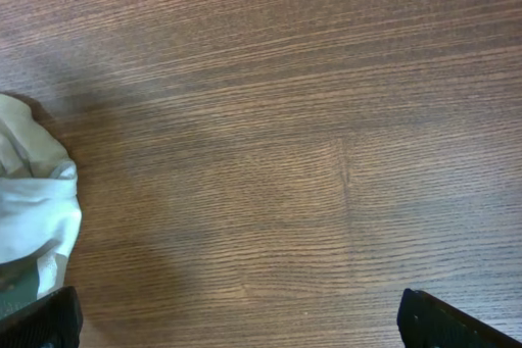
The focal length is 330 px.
Are my fingertips within 290 mm of the garment at column 10, row 218? Yes or no?
Answer:
Yes.
